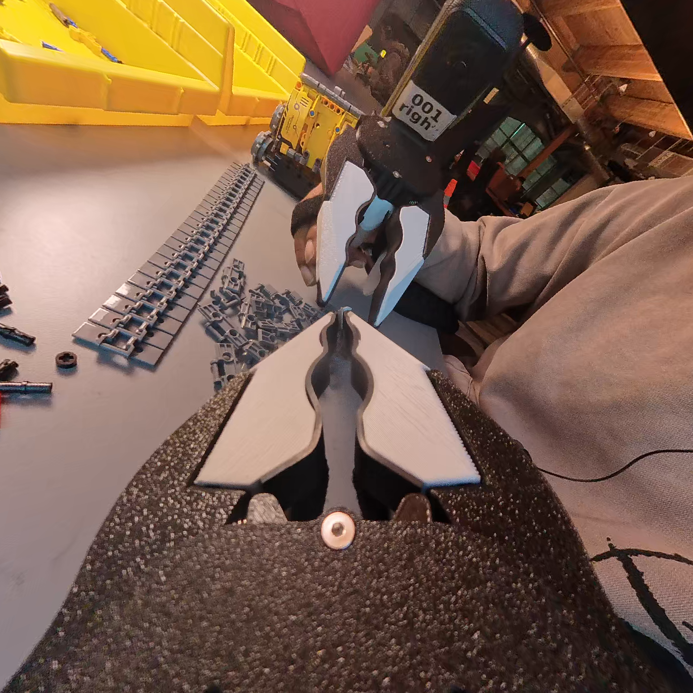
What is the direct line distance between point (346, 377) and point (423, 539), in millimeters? roughly 197 mm
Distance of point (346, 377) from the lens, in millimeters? 248 mm or so.
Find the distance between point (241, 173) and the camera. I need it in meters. Maybe 0.329 m.
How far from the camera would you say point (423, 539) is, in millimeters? It's 51 mm away.
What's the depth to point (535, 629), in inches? Close to 1.6 in.
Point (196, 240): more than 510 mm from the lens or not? No.
